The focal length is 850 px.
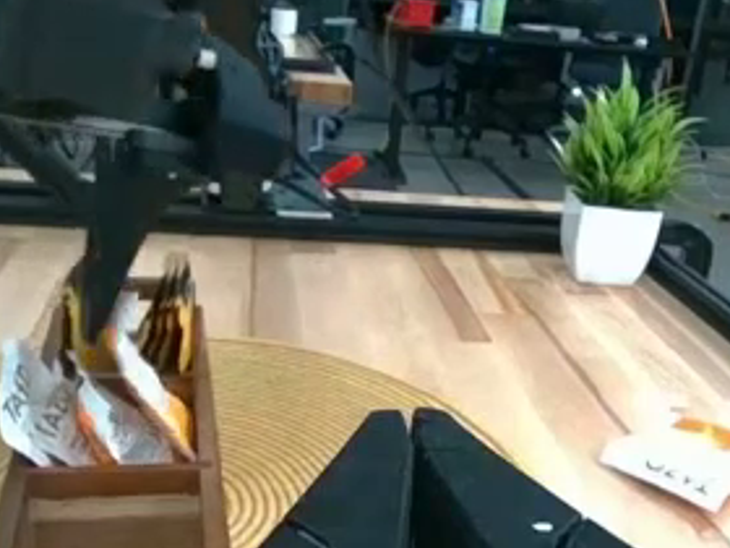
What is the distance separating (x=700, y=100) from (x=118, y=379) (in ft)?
15.747

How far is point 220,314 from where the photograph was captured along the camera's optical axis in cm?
58.3

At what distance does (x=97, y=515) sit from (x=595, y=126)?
51.8 cm

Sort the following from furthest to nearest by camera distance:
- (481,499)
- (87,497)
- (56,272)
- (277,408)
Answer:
(56,272), (277,408), (87,497), (481,499)

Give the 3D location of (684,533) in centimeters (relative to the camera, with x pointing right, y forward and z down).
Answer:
(14.9, 39.4, 12.2)

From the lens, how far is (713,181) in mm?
4683

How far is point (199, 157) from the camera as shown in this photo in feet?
1.016

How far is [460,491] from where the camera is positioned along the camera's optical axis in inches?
3.21

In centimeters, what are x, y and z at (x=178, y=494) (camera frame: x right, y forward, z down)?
(-6.9, 30.8, 8.2)

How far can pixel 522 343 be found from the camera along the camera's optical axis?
1.920ft

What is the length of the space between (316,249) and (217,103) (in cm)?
43.1

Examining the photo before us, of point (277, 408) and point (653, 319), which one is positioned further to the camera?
point (653, 319)

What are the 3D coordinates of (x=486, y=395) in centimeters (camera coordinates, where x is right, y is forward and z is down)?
(7.2, 50.7, 7.3)

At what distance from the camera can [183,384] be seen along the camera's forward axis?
36.8 centimetres

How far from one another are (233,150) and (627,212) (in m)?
0.453

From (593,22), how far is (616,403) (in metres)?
4.067

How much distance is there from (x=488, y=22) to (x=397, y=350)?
3.687m

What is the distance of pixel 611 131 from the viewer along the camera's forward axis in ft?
2.217

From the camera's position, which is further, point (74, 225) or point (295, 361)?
point (74, 225)

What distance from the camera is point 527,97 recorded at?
14.205ft

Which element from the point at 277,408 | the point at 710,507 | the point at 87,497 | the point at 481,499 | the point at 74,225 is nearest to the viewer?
the point at 481,499

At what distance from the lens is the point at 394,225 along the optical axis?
766mm

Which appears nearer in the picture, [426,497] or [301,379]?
[426,497]
